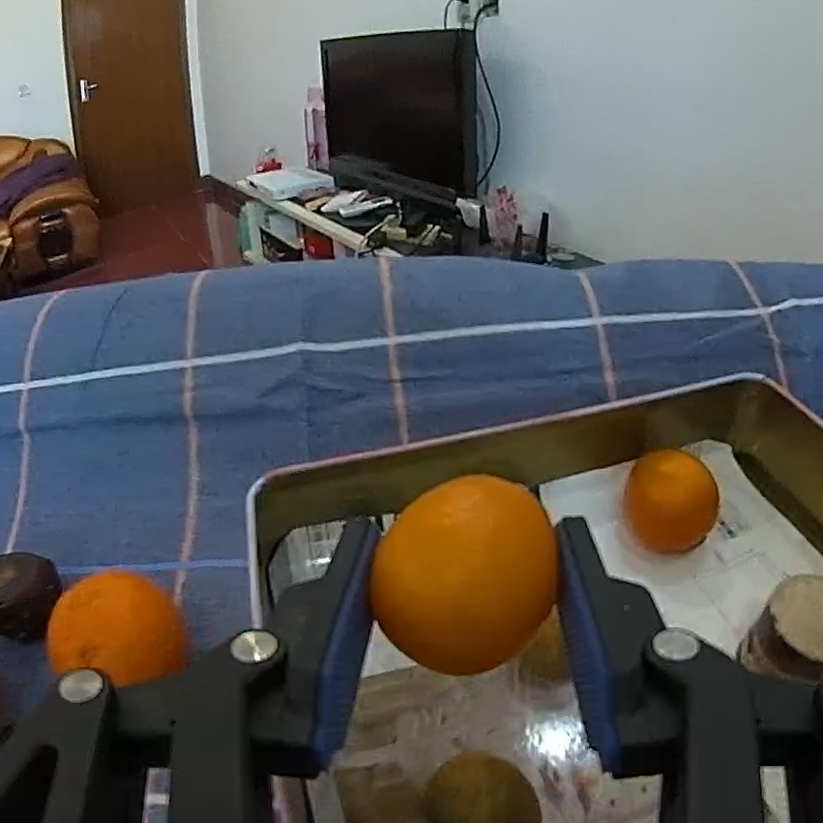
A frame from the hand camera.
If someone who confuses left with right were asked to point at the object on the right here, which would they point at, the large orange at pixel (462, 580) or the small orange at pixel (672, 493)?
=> the large orange
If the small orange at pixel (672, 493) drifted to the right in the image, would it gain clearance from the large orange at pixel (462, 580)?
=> yes
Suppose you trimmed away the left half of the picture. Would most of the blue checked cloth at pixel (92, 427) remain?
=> no
